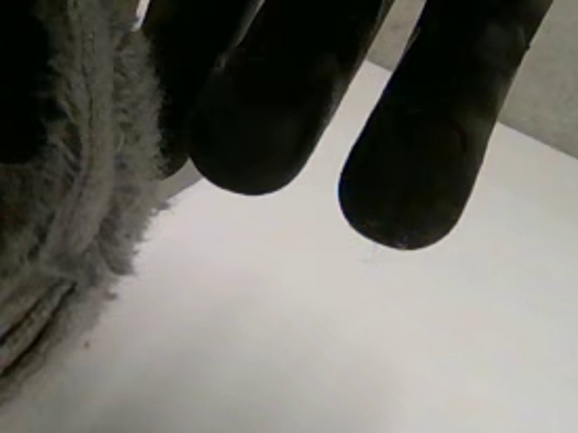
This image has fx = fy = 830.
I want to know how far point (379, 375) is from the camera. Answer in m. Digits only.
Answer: 0.276
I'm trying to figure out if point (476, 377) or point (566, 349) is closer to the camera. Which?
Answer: point (476, 377)
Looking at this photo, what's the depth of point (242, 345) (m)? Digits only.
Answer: 0.259
